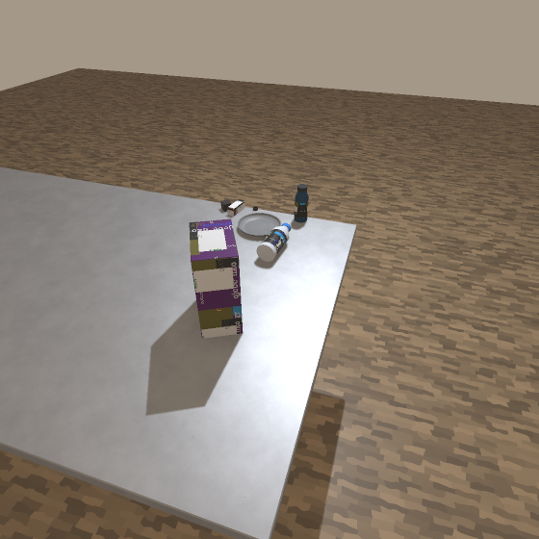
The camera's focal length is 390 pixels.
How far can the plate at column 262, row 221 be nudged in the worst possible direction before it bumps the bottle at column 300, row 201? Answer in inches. 2in
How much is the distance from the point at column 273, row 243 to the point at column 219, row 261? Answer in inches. 14in
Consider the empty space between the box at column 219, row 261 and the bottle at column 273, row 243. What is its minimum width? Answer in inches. 6in
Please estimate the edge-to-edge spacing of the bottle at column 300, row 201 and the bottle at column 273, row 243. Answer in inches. 3in
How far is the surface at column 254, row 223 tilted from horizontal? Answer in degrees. 2°
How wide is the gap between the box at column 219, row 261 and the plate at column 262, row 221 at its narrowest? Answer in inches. 10in
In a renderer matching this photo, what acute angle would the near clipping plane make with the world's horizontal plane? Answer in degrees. 52°
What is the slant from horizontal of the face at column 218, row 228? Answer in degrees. 0°
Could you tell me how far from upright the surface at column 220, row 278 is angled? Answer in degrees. 0°
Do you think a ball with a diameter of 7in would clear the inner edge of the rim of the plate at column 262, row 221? no
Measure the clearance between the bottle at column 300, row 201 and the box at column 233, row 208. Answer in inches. 7in
